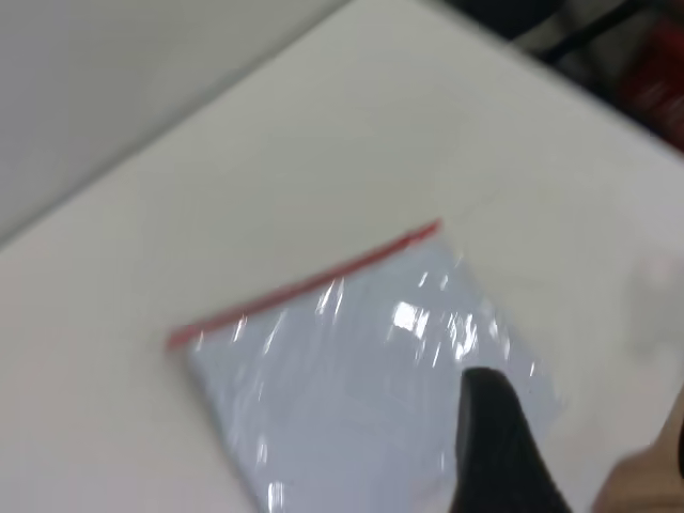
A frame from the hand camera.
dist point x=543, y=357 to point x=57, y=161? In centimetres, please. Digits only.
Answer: 51.6
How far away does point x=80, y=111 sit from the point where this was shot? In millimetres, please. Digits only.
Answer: 618
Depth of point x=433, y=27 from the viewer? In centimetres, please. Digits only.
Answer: 92.0
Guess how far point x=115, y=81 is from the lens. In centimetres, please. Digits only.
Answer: 62.9
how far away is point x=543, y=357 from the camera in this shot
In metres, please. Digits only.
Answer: 0.671
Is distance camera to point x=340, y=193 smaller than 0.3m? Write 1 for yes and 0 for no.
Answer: 0
